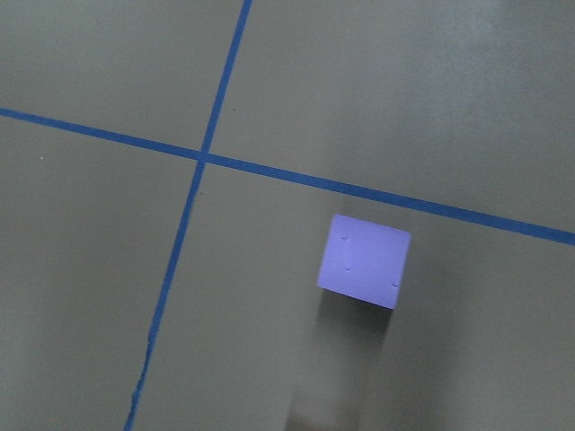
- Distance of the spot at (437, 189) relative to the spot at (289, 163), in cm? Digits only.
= 14.2
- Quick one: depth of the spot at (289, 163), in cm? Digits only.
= 41.6
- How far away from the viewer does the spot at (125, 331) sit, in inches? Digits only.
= 17.3
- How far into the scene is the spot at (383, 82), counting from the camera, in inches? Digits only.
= 15.8
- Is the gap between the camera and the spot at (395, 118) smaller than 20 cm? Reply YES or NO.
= NO
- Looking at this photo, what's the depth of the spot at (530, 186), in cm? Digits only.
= 35.6
